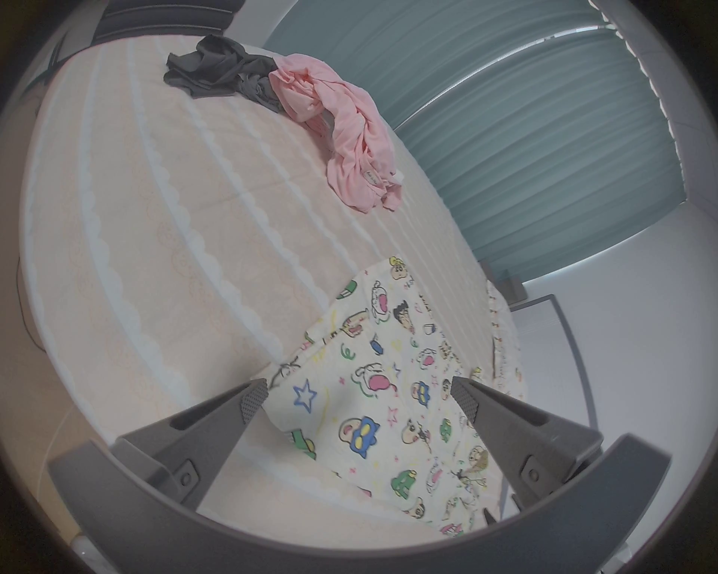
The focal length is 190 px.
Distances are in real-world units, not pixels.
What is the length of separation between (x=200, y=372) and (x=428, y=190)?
1.067m

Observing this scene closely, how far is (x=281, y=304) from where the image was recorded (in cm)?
17.9

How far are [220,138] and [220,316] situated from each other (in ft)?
0.766

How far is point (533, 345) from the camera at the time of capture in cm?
92.7

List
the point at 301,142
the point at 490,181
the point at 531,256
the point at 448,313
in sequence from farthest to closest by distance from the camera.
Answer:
the point at 531,256
the point at 490,181
the point at 448,313
the point at 301,142

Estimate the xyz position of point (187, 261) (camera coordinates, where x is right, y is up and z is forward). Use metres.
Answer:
(-0.141, 0.021, 0.127)

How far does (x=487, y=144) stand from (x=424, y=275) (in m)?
1.313

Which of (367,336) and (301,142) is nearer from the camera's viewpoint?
(367,336)

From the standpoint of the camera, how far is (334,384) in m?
0.169

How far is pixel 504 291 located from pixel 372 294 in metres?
1.623

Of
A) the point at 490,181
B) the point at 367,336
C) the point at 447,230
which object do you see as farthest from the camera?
the point at 490,181

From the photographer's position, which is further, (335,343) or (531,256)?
(531,256)

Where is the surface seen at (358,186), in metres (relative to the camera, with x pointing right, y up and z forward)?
(0.001, 0.171, 0.308)

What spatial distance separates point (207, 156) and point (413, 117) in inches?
58.46

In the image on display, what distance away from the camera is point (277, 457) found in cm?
11.8

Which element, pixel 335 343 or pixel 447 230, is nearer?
pixel 335 343

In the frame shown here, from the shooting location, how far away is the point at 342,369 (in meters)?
0.184

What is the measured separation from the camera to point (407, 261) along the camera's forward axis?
400mm

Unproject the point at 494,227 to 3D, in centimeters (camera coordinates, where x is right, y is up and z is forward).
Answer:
(107.5, 47.2, 130.2)

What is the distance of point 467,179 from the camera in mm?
1188

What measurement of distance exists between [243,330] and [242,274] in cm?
5.2

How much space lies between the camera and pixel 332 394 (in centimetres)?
16.2

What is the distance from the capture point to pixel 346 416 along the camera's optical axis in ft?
0.541
